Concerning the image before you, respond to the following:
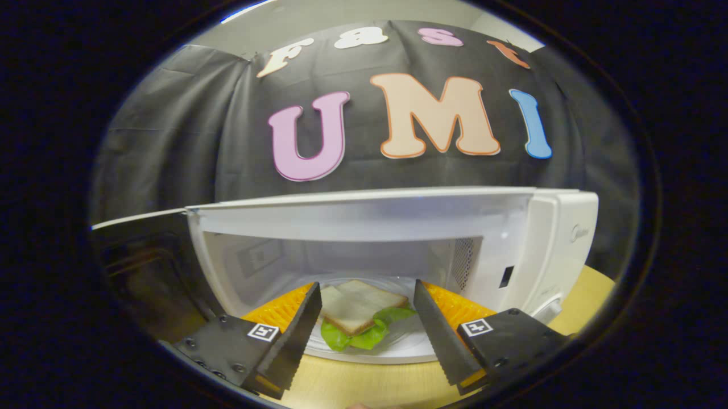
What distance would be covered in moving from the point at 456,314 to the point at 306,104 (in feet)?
2.192

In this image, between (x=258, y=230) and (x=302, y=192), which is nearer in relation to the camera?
(x=258, y=230)

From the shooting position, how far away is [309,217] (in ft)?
0.394

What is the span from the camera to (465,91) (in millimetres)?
381

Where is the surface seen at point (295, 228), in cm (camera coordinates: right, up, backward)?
(-5.0, -1.7, -12.3)

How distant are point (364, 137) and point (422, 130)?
0.521 ft

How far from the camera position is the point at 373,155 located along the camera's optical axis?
46.5cm

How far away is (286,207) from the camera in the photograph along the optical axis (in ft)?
0.397

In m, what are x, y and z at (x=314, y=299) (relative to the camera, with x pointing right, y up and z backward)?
(-0.042, -0.085, -0.128)

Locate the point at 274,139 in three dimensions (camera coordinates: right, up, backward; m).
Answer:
(-0.313, 0.267, -0.524)

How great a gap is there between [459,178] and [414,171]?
125mm

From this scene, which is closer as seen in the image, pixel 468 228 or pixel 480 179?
pixel 468 228

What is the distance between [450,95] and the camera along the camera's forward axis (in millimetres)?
394

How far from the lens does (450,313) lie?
88 mm

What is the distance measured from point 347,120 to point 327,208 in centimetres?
45.2

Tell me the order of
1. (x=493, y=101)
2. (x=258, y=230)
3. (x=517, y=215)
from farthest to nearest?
(x=493, y=101)
(x=258, y=230)
(x=517, y=215)

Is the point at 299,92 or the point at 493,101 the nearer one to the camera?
the point at 493,101

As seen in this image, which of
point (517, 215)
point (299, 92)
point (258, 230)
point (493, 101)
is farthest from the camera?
point (299, 92)

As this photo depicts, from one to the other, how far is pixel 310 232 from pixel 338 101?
51.8cm

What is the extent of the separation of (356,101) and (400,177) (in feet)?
0.955

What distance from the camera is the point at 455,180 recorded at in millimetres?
435

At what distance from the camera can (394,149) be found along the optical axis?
0.452 metres

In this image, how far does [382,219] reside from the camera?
4.46 inches
